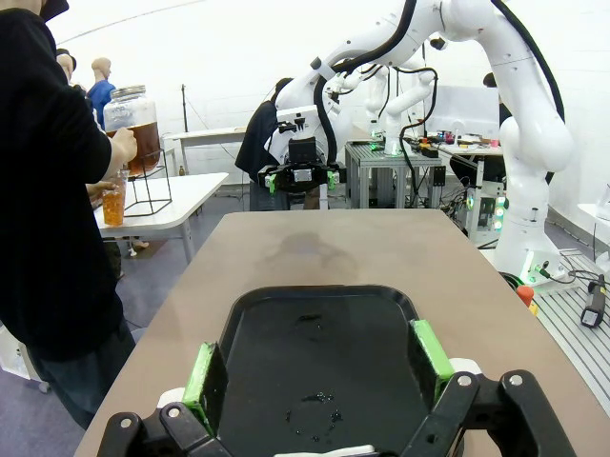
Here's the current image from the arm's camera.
Compute the depth of the tray located at (324, 332) in camera coordinates. Reply in plain English.
Relative to the camera, the tray located at (324, 332) sits at a depth of 46.2 cm.

Estimate how far from the lens the point at (230, 35) is. Reply in plain English.
Along the camera's viewing axis, the point at (230, 35) is 355.7 cm out.

Taking depth into account, what's the distance between the point at (230, 35) and the tray located at (324, 332)? Reply in plain English.
The segment joining the point at (230, 35) and the tray located at (324, 332) has a length of 423.0 cm.

Tell me how far into the scene the point at (353, 297) sits, measured from the camera. Reply in plain English.
In this image, the depth of the point at (353, 297) is roughly 53.4 cm.

the depth at the point at (492, 165)? Reply in plain English.
The camera depth at the point at (492, 165) is 249.6 cm.

